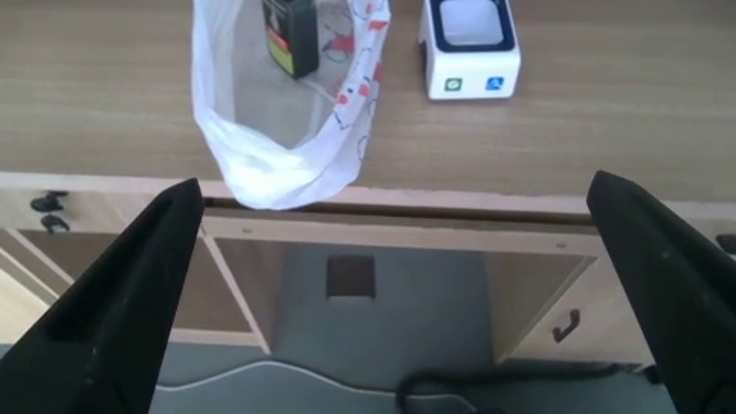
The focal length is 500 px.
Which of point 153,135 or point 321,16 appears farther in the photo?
point 321,16

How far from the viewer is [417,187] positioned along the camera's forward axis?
49.6 centimetres

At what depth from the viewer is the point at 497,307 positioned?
3.556 feet

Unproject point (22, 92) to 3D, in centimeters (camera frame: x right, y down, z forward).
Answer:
(-39.0, -12.9, 55.2)

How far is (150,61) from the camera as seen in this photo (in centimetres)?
58.5

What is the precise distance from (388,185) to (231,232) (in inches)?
9.06

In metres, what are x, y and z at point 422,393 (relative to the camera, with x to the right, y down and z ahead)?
(0.112, 0.396, 1.075)

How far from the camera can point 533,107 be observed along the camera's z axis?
56.4 centimetres

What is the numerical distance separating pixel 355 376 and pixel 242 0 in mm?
794

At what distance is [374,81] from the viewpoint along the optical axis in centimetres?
51.7

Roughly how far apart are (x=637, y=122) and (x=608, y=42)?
130 mm

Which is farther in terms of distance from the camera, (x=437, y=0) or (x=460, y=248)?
(x=460, y=248)

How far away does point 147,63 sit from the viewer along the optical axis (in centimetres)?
58.3

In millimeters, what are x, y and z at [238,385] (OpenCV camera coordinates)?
(-277, 382, 1063)

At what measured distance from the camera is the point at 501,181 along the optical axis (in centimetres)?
50.6

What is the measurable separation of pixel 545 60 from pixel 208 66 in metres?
0.390

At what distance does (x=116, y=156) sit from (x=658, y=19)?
0.668m

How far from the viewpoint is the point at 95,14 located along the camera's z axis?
631 mm

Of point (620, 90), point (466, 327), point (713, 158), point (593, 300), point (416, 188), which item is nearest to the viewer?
point (416, 188)

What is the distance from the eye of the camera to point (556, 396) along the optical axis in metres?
1.098

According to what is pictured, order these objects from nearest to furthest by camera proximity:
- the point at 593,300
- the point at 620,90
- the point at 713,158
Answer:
the point at 713,158 → the point at 620,90 → the point at 593,300

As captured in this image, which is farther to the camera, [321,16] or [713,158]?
[321,16]

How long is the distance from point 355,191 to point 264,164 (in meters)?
0.103
